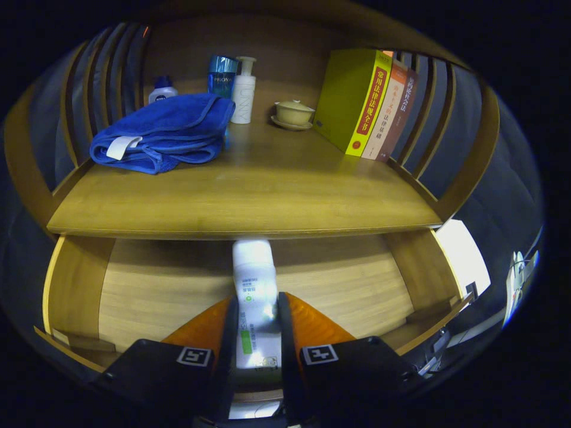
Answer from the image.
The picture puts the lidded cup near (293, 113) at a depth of 35 cm.
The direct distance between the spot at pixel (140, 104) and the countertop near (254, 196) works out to 40 cm.
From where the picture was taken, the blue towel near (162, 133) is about 18 cm away.
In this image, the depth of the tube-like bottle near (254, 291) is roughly 14 cm.
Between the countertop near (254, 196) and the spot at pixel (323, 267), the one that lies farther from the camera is the spot at pixel (323, 267).
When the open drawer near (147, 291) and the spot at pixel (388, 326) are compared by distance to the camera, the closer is the open drawer near (147, 291).
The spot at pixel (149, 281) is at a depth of 20 cm.
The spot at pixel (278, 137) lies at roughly 35 cm from the camera.
